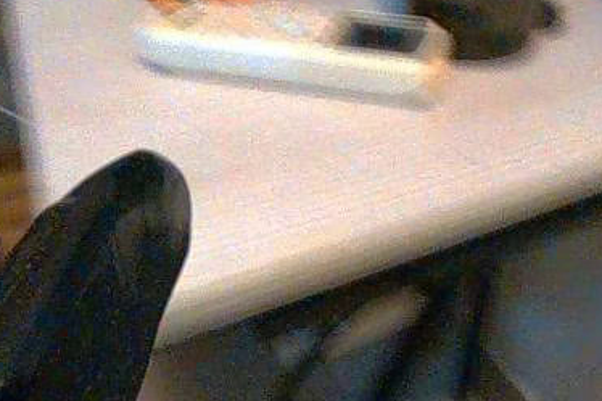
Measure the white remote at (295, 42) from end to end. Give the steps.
Physical size ≈ 18.5 cm
Endpoints: (139, 22), (446, 63)
Apparent size = √((446 - 139)² + (63 - 22)²) = 310 px
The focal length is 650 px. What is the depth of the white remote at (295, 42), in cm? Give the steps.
Distance from the camera = focal length · physical size / apparent size = 650 · 18.5 / 310 = 38.8 cm
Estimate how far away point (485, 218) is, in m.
0.29
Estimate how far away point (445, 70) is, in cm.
39.1
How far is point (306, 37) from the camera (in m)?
0.37
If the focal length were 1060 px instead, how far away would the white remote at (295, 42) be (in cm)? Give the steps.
Distance from the camera = focal length · physical size / apparent size = 1060 · 18.5 / 310 = 63.3 cm
